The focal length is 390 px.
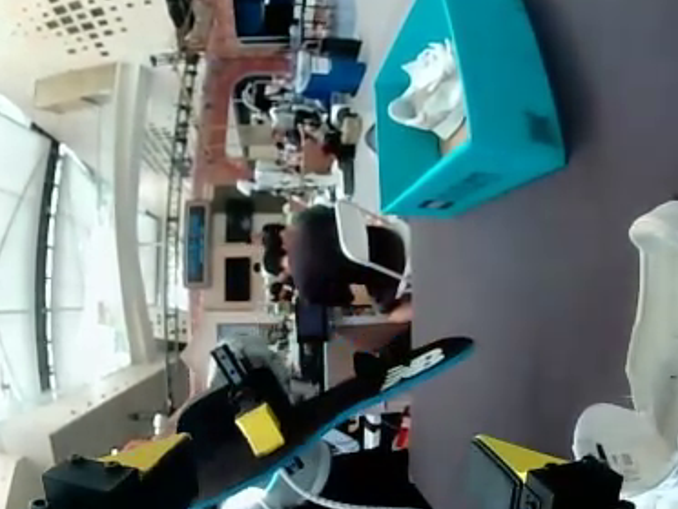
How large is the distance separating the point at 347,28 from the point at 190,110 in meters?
3.580

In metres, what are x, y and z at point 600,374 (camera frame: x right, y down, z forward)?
(0.289, 0.122, 0.334)

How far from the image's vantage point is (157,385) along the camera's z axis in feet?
22.865

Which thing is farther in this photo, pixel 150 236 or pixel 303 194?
pixel 150 236

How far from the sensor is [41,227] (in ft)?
20.348

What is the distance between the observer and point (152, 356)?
23.885 ft

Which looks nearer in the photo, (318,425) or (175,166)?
(318,425)

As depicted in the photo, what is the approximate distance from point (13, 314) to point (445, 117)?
7.883m

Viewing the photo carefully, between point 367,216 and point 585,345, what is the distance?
5.983ft

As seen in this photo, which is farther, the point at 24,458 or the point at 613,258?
the point at 24,458

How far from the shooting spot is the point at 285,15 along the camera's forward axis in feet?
20.090

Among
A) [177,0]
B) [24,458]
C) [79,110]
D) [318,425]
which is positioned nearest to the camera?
[318,425]

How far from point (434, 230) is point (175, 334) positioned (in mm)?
7663

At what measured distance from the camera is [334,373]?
2553 mm

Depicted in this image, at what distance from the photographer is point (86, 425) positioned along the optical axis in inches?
208.76

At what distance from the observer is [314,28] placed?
19.224 feet

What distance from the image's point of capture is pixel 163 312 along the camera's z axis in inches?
288.44

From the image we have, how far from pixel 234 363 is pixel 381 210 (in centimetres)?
47.9

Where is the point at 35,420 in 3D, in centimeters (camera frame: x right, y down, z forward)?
(-532.9, 268.7, 465.4)

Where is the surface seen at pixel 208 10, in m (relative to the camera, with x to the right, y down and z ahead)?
(-2.322, -4.578, 5.735)

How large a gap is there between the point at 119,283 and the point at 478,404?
7.880m

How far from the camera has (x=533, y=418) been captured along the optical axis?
0.444 m

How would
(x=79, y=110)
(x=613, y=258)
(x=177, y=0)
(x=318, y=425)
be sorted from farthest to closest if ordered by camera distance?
(x=79, y=110), (x=177, y=0), (x=613, y=258), (x=318, y=425)
